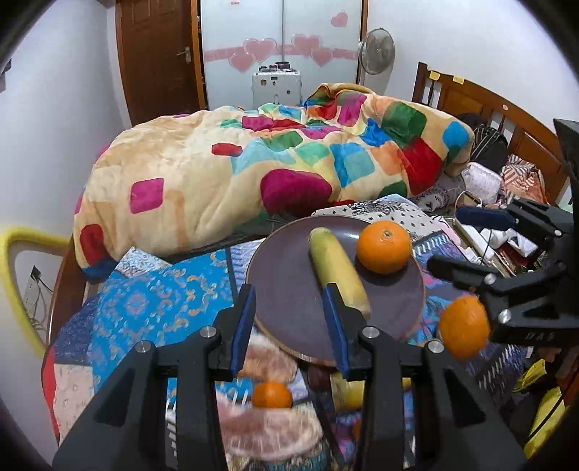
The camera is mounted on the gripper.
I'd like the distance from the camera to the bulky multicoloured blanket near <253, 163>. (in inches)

17.1in

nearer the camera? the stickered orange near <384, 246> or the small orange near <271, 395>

the small orange

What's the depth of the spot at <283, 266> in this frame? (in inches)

9.8in

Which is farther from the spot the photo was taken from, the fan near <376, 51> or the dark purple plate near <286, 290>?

the fan

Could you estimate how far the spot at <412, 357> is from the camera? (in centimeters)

6.2cm

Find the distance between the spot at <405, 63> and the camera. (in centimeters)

117.8cm

